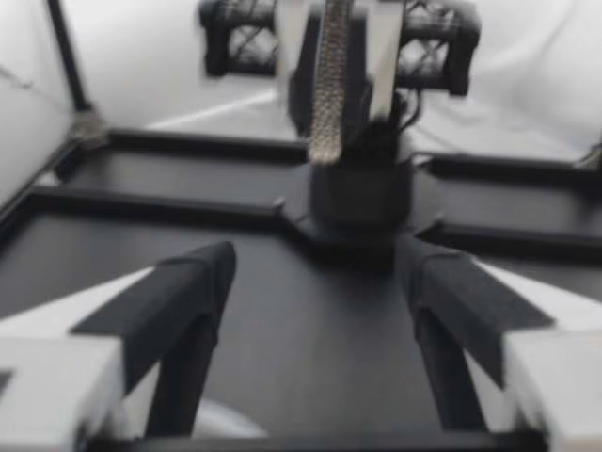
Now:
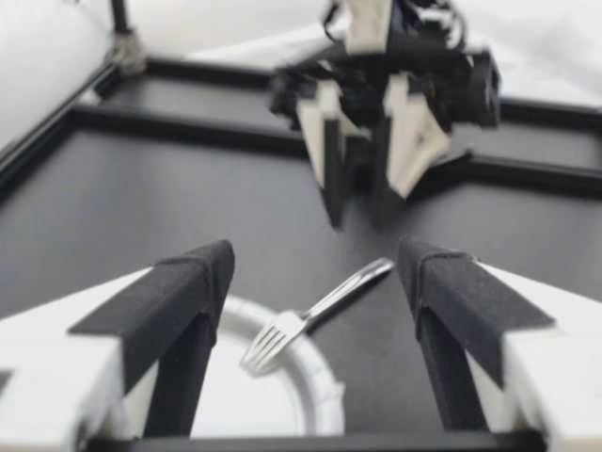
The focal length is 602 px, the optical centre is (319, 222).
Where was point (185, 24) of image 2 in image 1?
[150, 93]
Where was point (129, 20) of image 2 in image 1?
[87, 95]
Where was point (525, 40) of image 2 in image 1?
[496, 92]
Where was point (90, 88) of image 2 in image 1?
[50, 170]
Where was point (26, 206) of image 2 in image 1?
out of view
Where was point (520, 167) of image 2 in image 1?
[493, 237]
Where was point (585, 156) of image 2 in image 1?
[563, 220]
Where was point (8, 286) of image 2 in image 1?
out of view
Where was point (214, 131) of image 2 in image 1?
[177, 212]
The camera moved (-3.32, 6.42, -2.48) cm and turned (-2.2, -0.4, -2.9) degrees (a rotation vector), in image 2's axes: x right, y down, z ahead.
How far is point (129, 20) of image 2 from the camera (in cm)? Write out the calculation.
Match in image 1: (87, 95)
Lens distortion: small
Without the rotation = (87, 95) rotated by (2.2, 0.4, 2.9) degrees = (97, 59)
Shift in y = 59 - 20 = 39 px
Pixels from centre = 59 - 222 = -163 px
Depth = (focal length · move down - pixels from centre · move ahead) / shift = (602 · 6.42 - (-163) · (-2.48)) / 39 = (3864.84 - 404.24) / 39 = 3460.6 / 39 = 88.7 cm
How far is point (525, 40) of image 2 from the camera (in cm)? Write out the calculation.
Match in image 1: (496, 92)
Lens distortion: small
Without the rotation = (496, 92) rotated by (2.2, 0.4, 2.9) degrees = (509, 77)
Shift in y = 77 - 40 = 37 px
Pixels from centre = 77 - 222 = -145 px
Depth = (focal length · move down - pixels from centre · move ahead) / shift = (602 · 6.42 - (-145) · (-2.48)) / 37 = (3864.84 - 359.6) / 37 = 3505.24 / 37 = 94.7 cm
